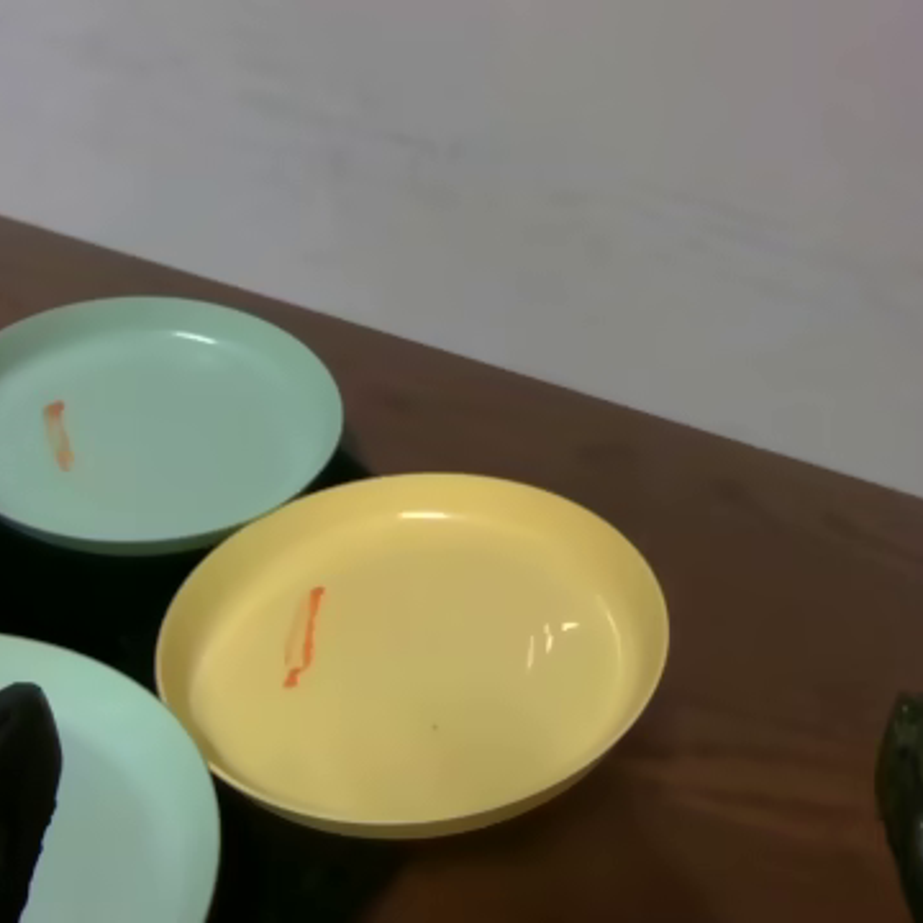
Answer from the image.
Operator: Along the approach axis only, how far from the fingertips to the yellow plate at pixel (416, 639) (meters)? No need to be exact.
Robot: 0.20 m.
Operator: Where's the yellow plate relative to the claw, left or right?
Robot: Left.
